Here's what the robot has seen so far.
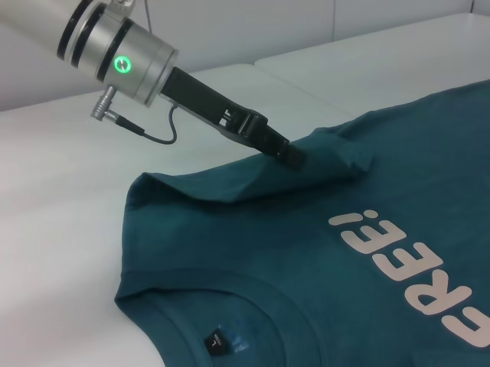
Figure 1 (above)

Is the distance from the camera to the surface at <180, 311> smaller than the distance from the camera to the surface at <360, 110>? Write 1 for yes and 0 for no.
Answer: 1
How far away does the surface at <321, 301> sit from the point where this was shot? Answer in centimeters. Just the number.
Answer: 36.7
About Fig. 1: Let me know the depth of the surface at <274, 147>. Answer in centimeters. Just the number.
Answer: 44.1
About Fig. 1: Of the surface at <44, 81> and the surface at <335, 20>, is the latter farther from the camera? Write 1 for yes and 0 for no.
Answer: 1
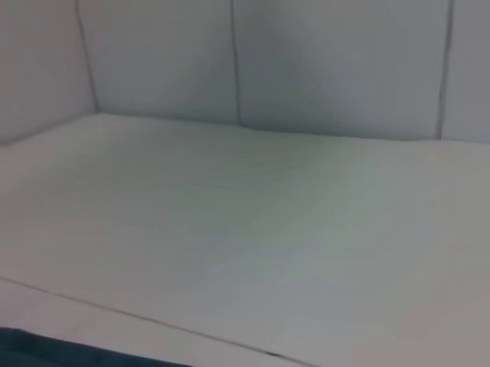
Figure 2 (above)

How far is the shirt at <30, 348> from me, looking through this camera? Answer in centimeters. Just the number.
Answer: 41.1
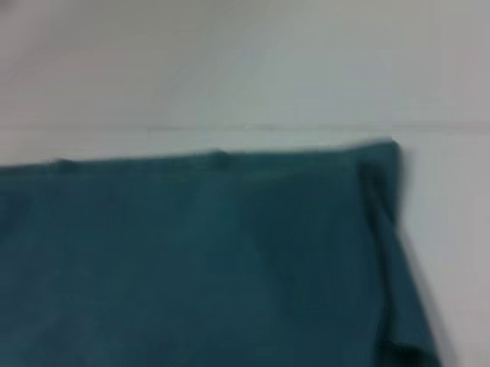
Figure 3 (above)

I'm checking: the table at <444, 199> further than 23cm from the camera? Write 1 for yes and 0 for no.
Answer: 1
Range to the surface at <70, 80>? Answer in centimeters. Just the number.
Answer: 63.8
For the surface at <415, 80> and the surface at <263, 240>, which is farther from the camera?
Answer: surface at <415, 80>
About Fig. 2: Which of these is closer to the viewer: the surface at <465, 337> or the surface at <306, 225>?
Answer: surface at <465, 337>
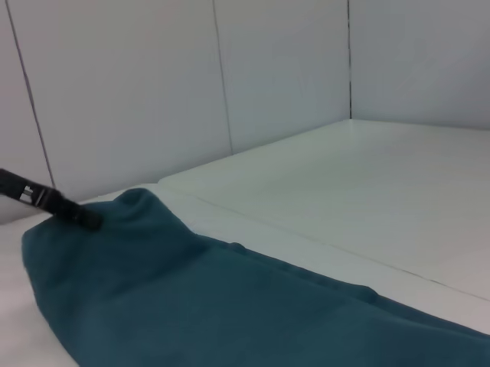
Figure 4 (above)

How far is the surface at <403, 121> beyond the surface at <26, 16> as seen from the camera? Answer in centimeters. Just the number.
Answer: 40.7
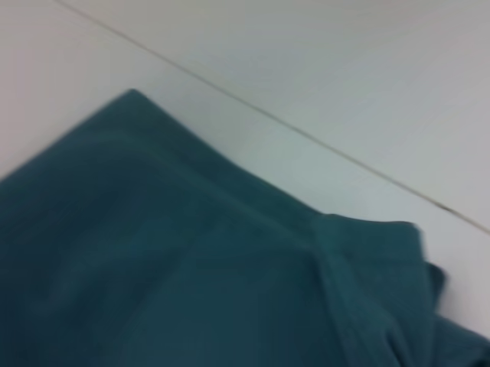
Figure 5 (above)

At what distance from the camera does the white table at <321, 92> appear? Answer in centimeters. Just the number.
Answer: 38.3
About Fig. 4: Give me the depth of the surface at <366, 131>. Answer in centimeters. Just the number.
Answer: 112.3
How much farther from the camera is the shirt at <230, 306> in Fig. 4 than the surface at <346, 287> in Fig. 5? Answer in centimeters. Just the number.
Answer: 21.3
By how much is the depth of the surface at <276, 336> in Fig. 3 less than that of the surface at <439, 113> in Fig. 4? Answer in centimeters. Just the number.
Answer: 78.4
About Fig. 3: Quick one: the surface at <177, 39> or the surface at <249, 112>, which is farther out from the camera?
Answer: surface at <177, 39>
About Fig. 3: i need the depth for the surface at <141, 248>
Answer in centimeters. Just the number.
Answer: 38.3
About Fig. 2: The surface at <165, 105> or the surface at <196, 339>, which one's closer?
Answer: surface at <196, 339>
